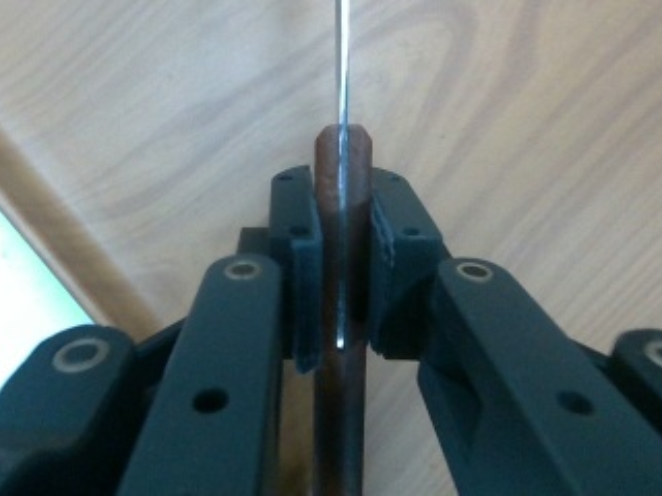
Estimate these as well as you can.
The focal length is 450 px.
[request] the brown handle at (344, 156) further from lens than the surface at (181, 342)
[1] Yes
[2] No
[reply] 1
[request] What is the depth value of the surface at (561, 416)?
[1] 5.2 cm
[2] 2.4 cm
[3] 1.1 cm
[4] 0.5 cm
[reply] 1
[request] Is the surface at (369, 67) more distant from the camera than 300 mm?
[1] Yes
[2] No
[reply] 2
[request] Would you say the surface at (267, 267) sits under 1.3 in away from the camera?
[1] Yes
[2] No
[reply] 2
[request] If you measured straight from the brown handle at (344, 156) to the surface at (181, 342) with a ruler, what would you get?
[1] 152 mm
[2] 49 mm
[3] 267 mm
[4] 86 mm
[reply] 2
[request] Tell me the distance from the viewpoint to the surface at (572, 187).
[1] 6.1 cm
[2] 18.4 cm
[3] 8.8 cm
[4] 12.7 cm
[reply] 4
